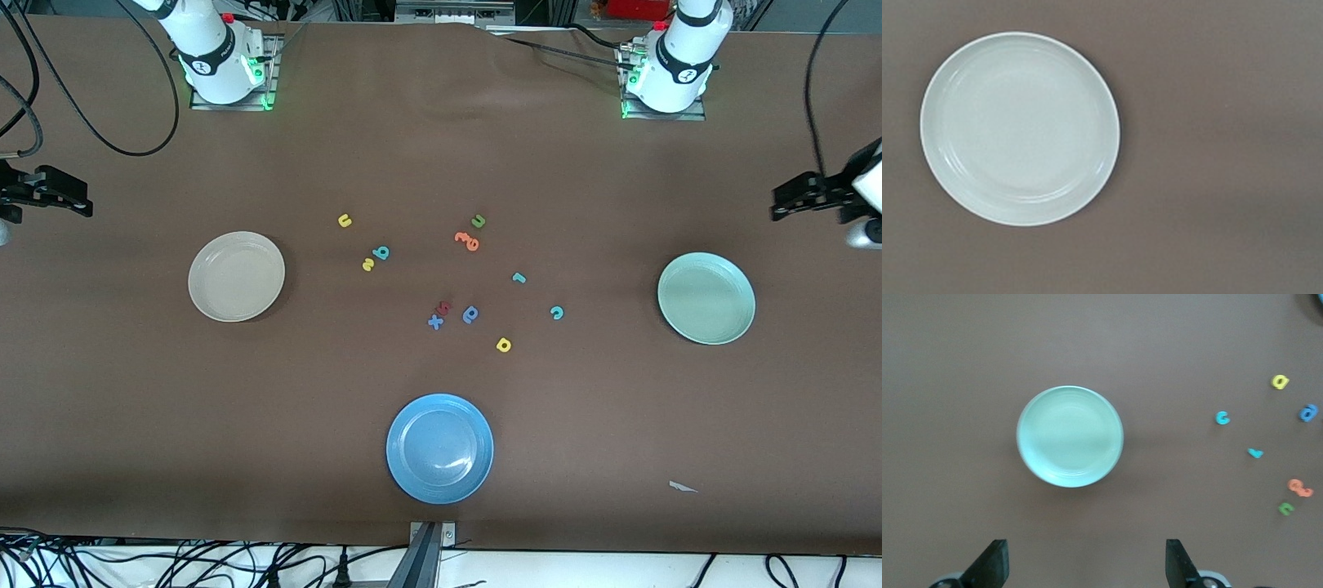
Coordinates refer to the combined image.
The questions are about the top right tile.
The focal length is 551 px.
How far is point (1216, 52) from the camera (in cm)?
54.3
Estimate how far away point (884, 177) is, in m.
0.59
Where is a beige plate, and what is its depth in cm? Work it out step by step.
Position in the image: (1020, 129)
Edges: (921, 129), (1120, 129)
Span in the image = 1120 - 921 = 199 px
True span ~ 20.0 cm
Distance from the camera = focal length * true span / span in the image = 551 * 20.0 / 199 = 55.4 cm
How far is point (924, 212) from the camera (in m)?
0.60
